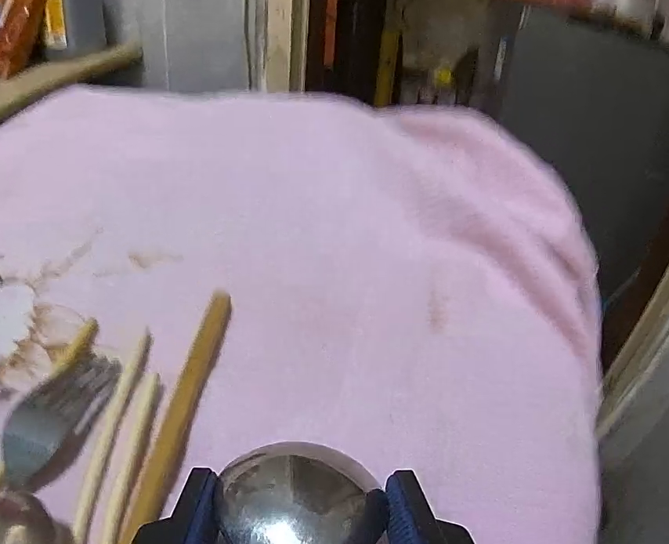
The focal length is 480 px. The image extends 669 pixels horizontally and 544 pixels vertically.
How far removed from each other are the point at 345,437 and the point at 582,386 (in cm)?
10.1

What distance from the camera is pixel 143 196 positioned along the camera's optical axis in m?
0.26

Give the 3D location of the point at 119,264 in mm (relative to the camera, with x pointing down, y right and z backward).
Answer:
(-6, -100, -212)

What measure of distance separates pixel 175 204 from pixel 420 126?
0.567ft

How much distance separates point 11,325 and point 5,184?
0.521 ft

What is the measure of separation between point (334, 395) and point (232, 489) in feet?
0.20

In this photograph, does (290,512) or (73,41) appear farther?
(73,41)

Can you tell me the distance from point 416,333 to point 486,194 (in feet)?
0.36

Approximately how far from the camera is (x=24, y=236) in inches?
8.93

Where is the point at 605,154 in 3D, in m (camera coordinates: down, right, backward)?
(-0.281, 0.590, -0.919)

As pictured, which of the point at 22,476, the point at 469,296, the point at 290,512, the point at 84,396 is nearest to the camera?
the point at 290,512

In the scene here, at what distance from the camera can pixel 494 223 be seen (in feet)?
0.76

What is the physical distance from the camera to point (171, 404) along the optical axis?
0.15 m

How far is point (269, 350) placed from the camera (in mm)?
175

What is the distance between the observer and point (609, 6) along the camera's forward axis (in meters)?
0.97

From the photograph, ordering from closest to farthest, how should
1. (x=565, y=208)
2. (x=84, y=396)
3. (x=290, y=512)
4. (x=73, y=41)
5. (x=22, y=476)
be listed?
(x=290, y=512), (x=22, y=476), (x=84, y=396), (x=565, y=208), (x=73, y=41)

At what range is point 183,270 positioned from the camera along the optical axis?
0.691 feet

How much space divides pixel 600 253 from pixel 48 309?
1154 mm

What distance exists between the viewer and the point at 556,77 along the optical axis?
86.2 centimetres

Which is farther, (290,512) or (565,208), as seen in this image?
(565,208)

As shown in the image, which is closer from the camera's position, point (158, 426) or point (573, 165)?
point (158, 426)

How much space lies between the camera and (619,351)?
0.84m

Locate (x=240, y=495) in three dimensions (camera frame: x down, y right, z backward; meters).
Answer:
(0.051, -0.022, -0.102)
